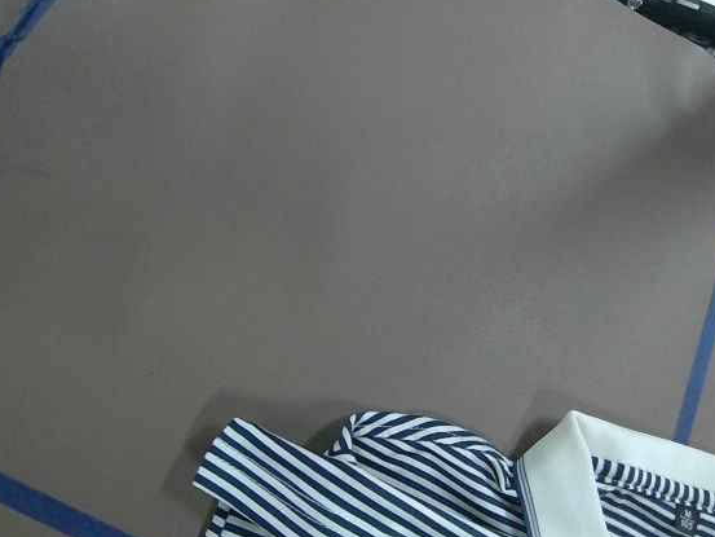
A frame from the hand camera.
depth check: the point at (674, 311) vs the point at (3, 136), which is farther the point at (674, 311)
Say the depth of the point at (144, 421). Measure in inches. 10.1 inches
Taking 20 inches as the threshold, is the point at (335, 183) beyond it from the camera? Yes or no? no
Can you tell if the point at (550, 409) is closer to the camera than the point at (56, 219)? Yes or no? no
